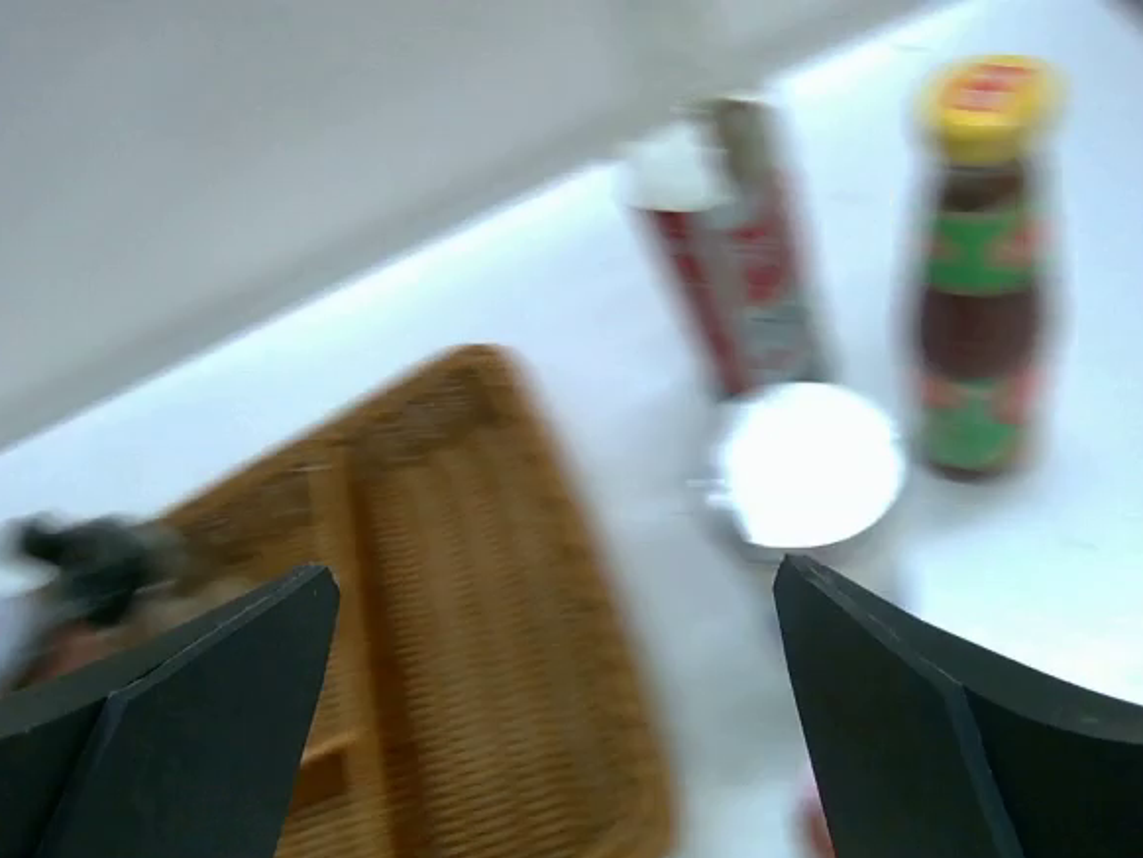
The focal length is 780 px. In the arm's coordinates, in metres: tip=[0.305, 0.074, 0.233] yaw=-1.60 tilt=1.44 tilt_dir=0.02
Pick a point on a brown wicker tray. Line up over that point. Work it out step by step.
Brown wicker tray: at (482, 800)
Spot straight below the gripper: (766, 781)
Error right in the picture ~ -0.129 m
Error up in the picture ~ 0.000 m
Picture right, in the arm's axes = (cos(yaw), sin(yaw)) = (cos(-1.60), sin(-1.60)) = (-0.029, -1.000)
Picture up, in the arm's axes = (-sin(yaw), cos(yaw)) = (1.000, -0.029)
Move = error right * picture right + error up * picture up = -0.129 * (-0.029, -1.000) + 0.000 * (1.000, -0.029) = (0.004, 0.129) m
New position = tip + move = (0.305, 0.074) + (0.004, 0.129) = (0.309, 0.203) m
Distance to move = sqrt(0.004**2 + 0.129**2) = 0.129 m
Lined up already (within 0.02 m)? 0.129 >= 0.02, so no
